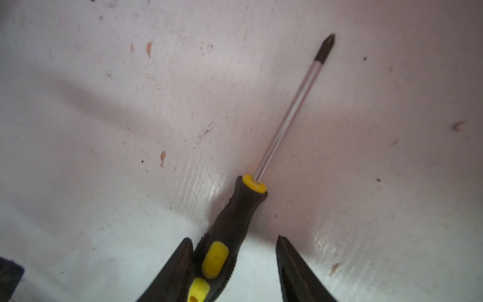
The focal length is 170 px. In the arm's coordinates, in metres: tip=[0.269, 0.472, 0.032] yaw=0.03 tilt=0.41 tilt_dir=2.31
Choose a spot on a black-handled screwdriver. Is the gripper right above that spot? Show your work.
Black-handled screwdriver: at (218, 246)
Going straight down, the gripper lands at: (230, 247)
Gap right in the image ≈ -0.005 m
Gap up in the image ≈ 0.002 m
Image right, in the arm's axes = (cos(yaw), sin(yaw)) = (cos(0.03), sin(0.03)) = (1.000, 0.030)
Image up, in the arm's axes = (-sin(yaw), cos(yaw)) = (-0.030, 1.000)
Move = gap right × image right + gap up × image up = -0.005 × (1.000, 0.030) + 0.002 × (-0.030, 1.000) = (-0.005, 0.002) m
Target = tip + move = (0.269, 0.472) + (-0.005, 0.002) = (0.264, 0.474) m
Distance to move = √((-0.005)² + 0.002²) = 0.005 m
Lined up (within 0.02 m)? 0.005 < 0.02, so yes
